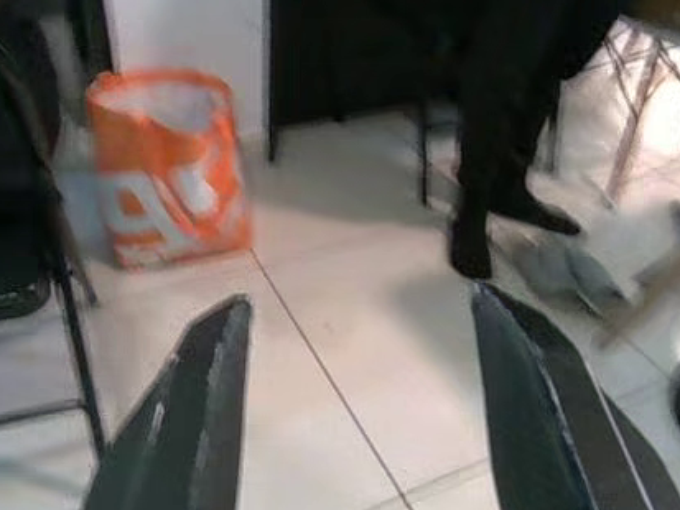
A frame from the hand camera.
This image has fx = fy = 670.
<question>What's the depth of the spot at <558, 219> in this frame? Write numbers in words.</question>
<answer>Fifty-seven inches</answer>
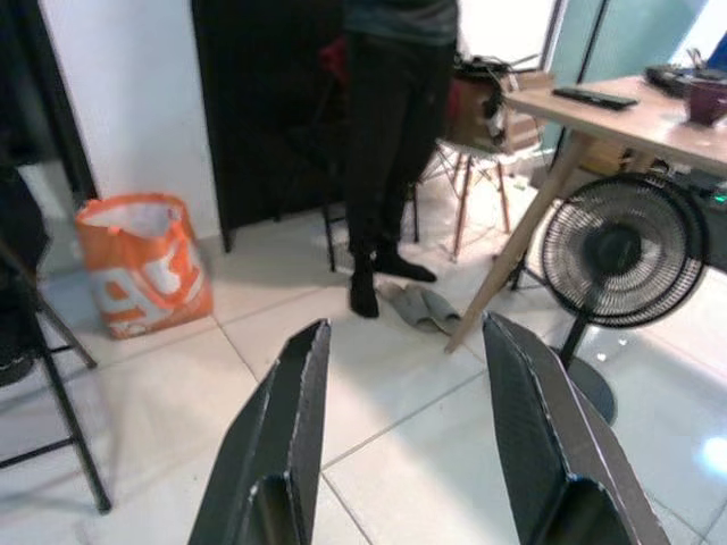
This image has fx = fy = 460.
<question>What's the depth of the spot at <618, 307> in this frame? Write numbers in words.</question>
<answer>Thirty-eight inches</answer>
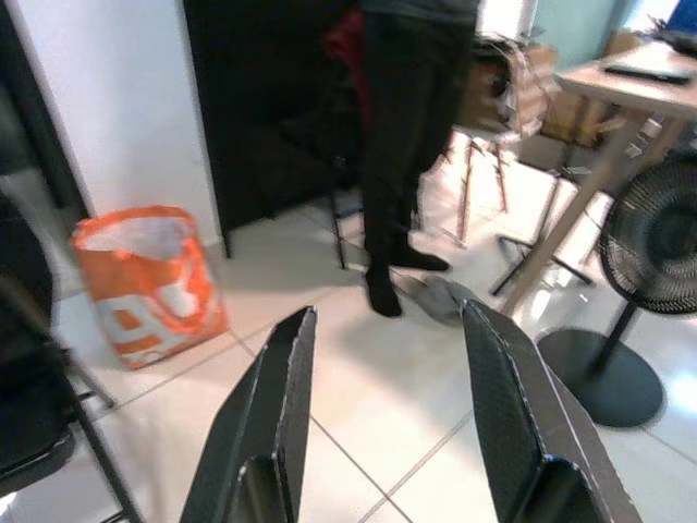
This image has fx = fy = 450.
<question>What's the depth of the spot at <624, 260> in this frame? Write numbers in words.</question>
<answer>Thirty-five inches</answer>
